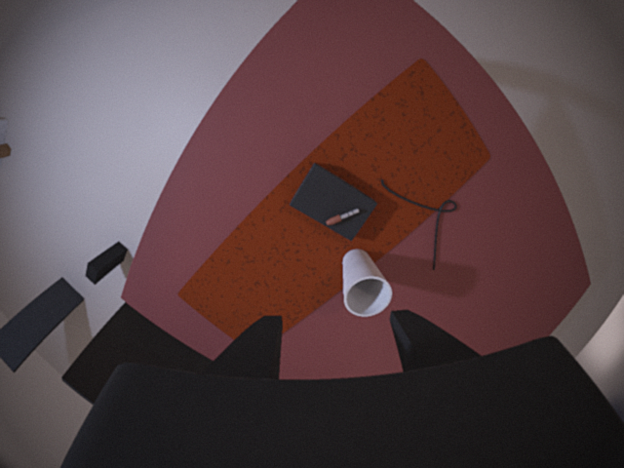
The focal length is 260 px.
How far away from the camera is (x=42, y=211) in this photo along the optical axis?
1.367 metres

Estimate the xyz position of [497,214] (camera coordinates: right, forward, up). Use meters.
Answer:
(0.364, 0.424, 0.037)

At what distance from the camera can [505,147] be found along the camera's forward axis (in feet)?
1.234

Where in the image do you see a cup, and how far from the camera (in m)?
[367,290], 0.409 m

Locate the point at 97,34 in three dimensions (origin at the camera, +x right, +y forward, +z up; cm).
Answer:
(-140.6, 94.1, 131.0)

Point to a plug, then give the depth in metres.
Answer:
(340,217), 0.391 metres

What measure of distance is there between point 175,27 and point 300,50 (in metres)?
1.335

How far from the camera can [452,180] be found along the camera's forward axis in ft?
1.312

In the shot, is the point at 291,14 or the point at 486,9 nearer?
the point at 291,14

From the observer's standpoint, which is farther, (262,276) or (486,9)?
(486,9)

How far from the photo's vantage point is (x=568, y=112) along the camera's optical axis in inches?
43.74

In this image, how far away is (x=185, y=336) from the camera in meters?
0.527

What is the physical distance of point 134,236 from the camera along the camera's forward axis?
1.452 metres

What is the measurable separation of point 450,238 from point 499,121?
0.242 metres

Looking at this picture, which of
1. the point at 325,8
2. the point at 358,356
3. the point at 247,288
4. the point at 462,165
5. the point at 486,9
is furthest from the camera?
the point at 486,9

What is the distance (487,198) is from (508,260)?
168mm

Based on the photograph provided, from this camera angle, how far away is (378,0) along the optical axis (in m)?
0.293

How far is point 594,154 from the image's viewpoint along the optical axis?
120.0 centimetres

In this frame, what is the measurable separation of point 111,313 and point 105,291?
23.6 cm
